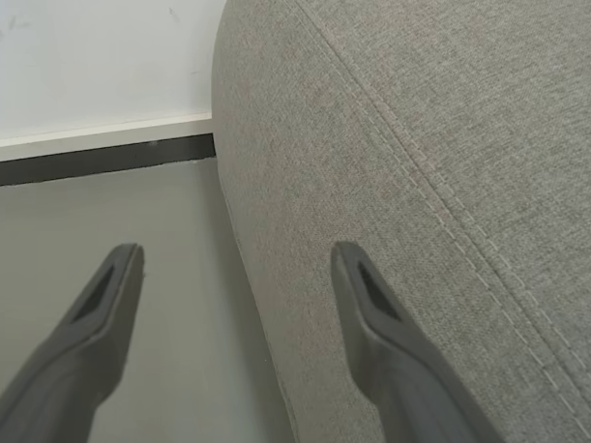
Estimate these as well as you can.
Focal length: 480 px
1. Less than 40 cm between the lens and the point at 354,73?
yes
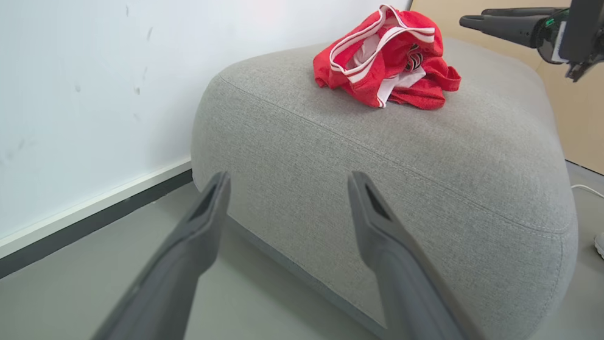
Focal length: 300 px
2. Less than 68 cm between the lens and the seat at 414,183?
yes
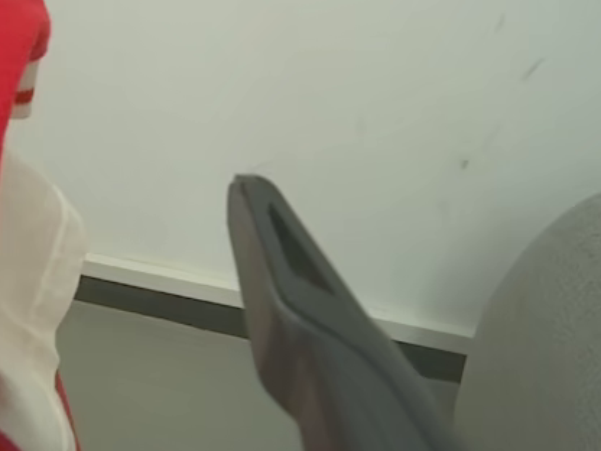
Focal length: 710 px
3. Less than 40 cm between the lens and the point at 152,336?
no
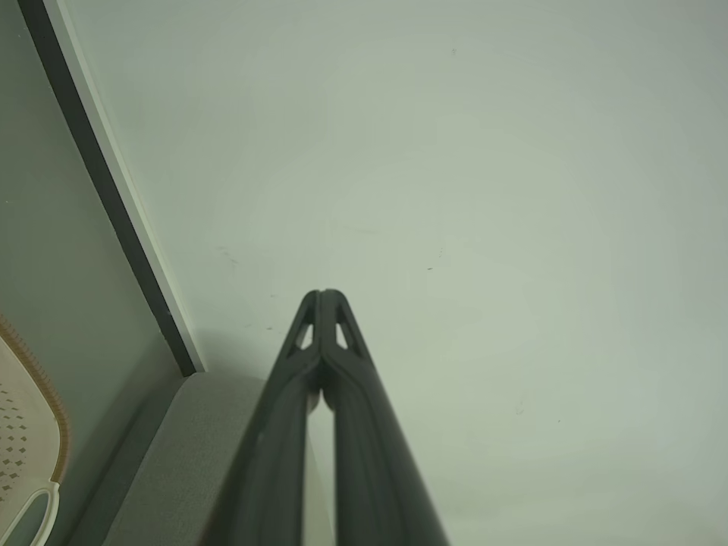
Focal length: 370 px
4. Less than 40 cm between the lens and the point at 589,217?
no
